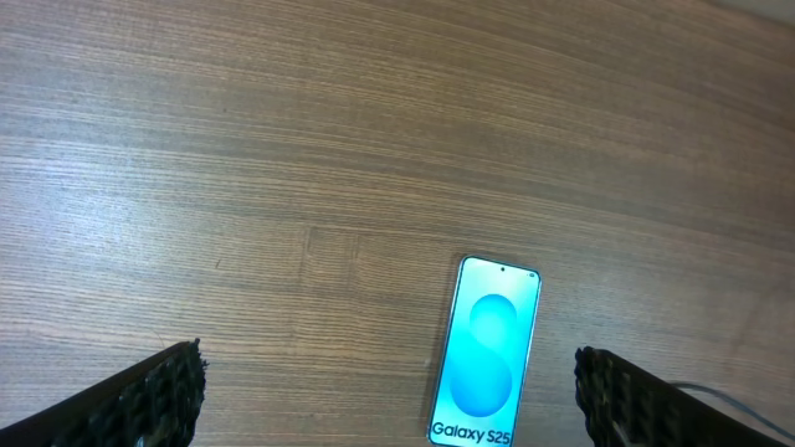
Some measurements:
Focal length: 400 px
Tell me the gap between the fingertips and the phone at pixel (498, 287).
approximately 9.5in
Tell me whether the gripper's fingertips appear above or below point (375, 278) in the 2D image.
below
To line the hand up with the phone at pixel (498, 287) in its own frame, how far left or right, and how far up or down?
3.2in to the right; 4.5in down
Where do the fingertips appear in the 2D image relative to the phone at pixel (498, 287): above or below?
below
